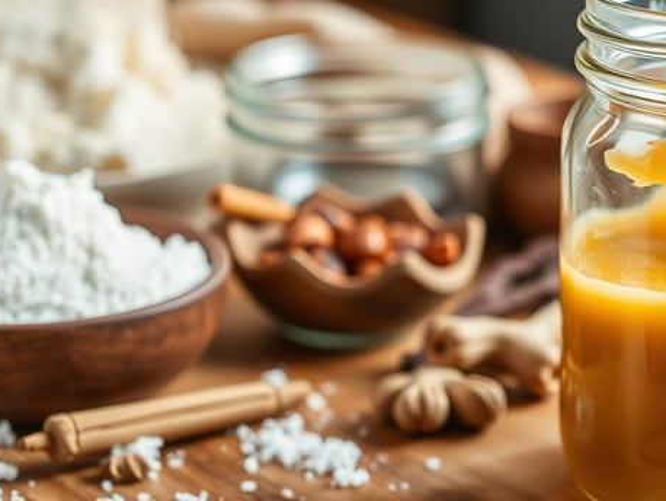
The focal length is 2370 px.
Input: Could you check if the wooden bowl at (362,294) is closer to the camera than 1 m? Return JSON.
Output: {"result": true}
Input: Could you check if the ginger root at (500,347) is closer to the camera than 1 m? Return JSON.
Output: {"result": true}
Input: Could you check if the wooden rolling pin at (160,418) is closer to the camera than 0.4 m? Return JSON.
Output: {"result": false}
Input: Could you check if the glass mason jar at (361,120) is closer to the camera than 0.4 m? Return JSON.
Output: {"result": false}
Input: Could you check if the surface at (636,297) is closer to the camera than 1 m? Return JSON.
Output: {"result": true}
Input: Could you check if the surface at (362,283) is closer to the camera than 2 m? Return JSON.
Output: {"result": true}
